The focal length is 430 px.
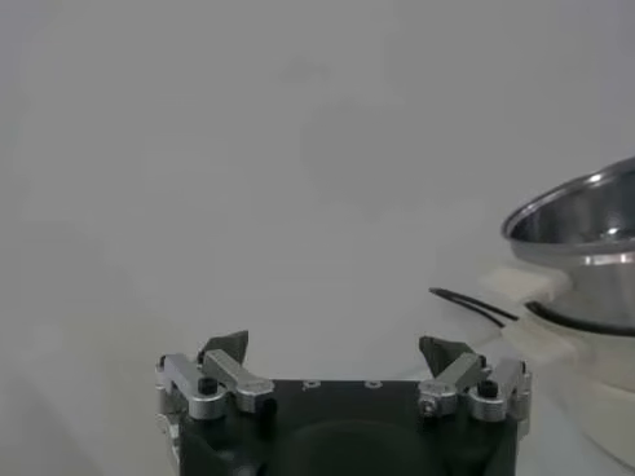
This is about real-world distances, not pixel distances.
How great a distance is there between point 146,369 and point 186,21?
1.630 feet

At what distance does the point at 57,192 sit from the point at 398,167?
19.04 inches

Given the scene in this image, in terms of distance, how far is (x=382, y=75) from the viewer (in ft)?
1.988

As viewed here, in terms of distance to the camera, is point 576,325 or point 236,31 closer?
point 576,325

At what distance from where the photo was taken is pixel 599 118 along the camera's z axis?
637mm

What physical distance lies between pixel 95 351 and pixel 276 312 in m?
0.268

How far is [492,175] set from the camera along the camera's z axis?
0.634 m

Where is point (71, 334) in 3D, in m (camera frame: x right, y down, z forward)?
(-0.354, 0.139, 0.604)

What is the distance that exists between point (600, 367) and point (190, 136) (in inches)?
21.26

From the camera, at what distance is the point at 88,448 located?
622 millimetres

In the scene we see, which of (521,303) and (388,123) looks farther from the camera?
(388,123)

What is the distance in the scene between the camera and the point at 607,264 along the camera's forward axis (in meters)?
0.318

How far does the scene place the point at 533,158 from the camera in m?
0.636

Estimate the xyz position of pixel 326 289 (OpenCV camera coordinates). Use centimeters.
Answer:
(1.3, 7.5, 63.0)

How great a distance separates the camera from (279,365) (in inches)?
25.07

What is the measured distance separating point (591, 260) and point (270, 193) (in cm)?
40.5

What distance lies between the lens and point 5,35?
0.565m

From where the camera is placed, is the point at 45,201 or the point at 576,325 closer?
the point at 576,325

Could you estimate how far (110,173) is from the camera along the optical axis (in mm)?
589

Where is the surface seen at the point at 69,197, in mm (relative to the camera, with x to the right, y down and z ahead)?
(-347, -57, 587)

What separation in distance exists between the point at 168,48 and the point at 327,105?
0.233m
